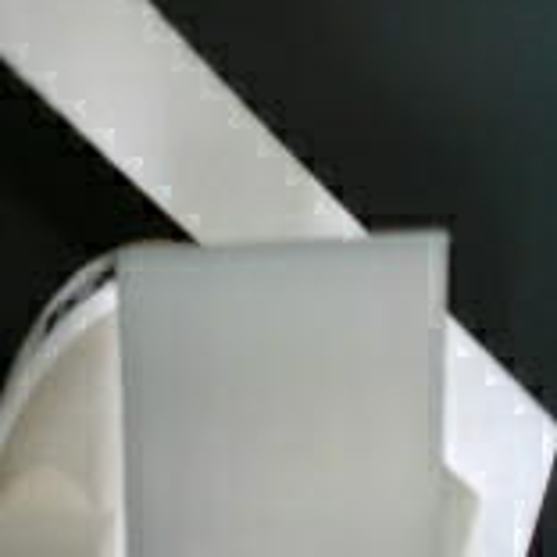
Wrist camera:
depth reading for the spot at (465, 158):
18.1 centimetres
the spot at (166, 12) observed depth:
14.9 centimetres
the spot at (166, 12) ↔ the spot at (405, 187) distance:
7.7 centimetres
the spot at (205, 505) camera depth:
7.1 centimetres
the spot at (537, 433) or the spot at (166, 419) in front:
the spot at (166, 419)
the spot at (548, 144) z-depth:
18.9 centimetres
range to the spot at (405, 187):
17.5 centimetres
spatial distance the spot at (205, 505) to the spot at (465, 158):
13.4 centimetres
